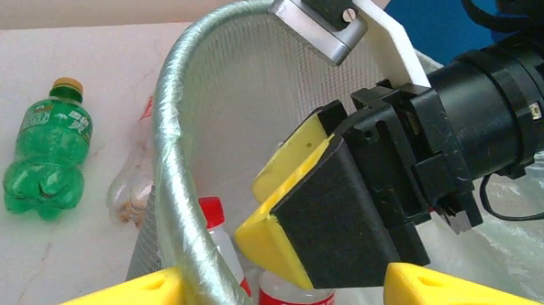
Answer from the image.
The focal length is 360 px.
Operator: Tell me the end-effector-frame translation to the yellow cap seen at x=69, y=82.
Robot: Left: 24 centimetres, down: 3 centimetres, forward: 32 centimetres
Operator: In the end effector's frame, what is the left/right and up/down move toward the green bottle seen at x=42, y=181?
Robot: Left: 21 centimetres, down: 8 centimetres
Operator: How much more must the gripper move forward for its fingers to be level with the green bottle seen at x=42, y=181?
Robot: 19 centimetres
